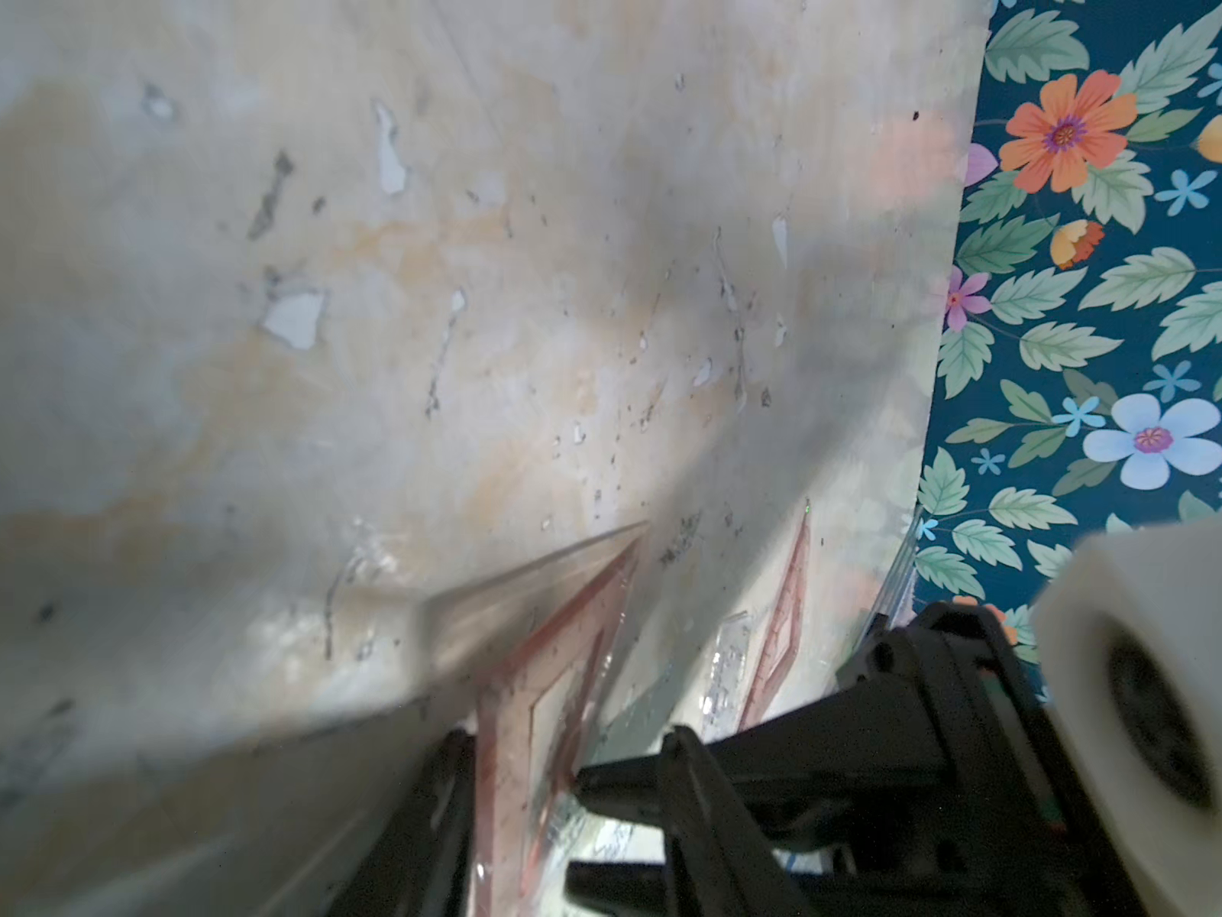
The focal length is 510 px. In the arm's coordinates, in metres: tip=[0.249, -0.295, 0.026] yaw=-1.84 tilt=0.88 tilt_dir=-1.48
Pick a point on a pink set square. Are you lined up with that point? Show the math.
Pink set square: pixel (541, 674)
Where the gripper would land if lowered straight down: (576, 751)
Offset right in the picture ≈ 0.008 m (measured parallel to the ground, though from here the point appears left of the landing spot)
Offset up in the picture ≈ 0.004 m
Picture right, in the arm's axes = (cos(yaw), sin(yaw)) = (cos(-1.84), sin(-1.84)) = (-0.266, -0.964)
Picture up, in the arm's axes = (-sin(yaw), cos(yaw)) = (0.964, -0.266)
Move = offset right · picture right + offset up · picture up = 0.008 · (-0.266, -0.964) + 0.004 · (0.964, -0.266) = (0.002, -0.009) m
New position = tip + move = (0.249, -0.295) + (0.002, -0.009) = (0.251, -0.304) m
Distance to move = √(0.002² + (-0.009)²) = 0.009 m
Lined up (within 0.02 m)? 0.009 < 0.02, so yes
